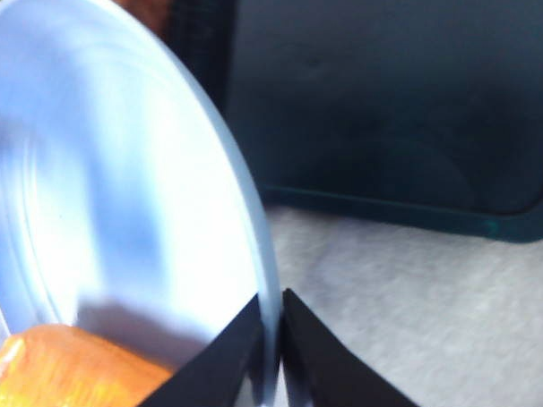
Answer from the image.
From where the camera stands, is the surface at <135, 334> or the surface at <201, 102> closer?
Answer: The surface at <201, 102>
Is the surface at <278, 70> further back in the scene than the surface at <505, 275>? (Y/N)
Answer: Y
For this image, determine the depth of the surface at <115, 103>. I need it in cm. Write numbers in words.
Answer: Seventeen centimetres
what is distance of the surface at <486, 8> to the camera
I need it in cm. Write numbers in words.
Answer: Eighteen centimetres
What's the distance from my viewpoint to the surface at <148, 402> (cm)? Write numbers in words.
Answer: Seven centimetres
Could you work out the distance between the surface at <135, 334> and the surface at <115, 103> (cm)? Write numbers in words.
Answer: Ten centimetres
